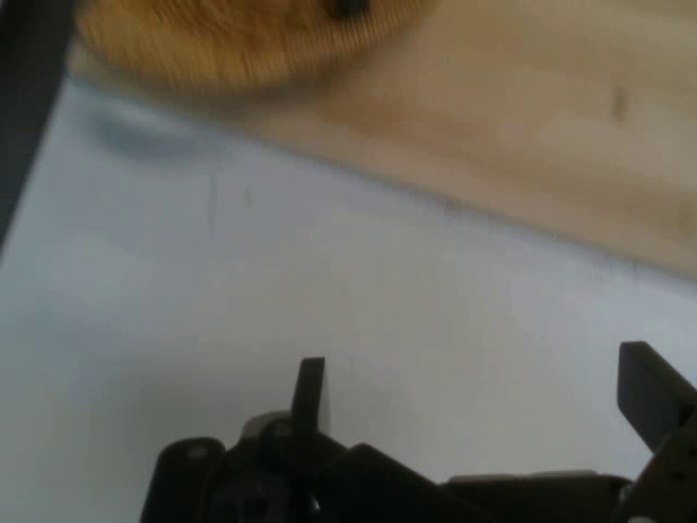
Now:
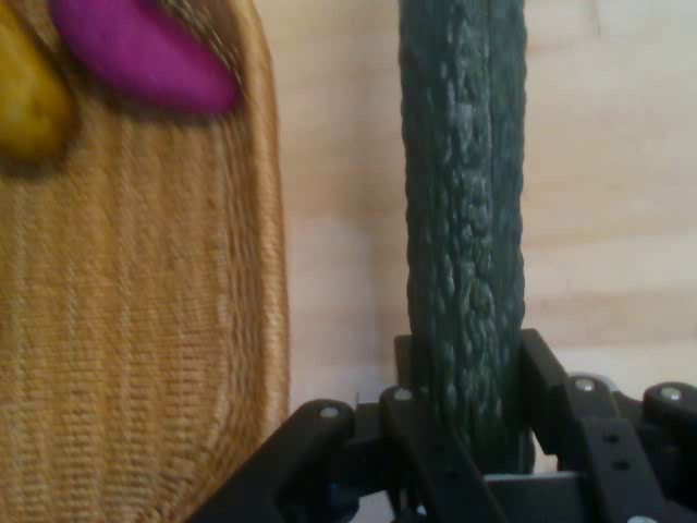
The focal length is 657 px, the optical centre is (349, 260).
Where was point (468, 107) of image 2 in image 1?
out of view
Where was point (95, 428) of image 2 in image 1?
out of view
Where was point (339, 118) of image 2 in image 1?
out of view
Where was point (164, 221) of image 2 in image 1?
out of view
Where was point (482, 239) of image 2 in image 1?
out of view
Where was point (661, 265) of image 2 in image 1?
out of view
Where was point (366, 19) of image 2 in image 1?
out of view
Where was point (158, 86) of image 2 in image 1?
out of view
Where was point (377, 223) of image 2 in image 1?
out of view
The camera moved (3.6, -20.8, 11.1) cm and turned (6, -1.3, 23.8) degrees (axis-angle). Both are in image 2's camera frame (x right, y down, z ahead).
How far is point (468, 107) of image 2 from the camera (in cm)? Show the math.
Same point in image 1: out of view, so can't triangulate
Depth by eye ≈ 15.8 cm
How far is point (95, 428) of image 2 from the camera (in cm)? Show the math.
Same point in image 1: out of view, so can't triangulate
Depth by eye ≈ 32.0 cm
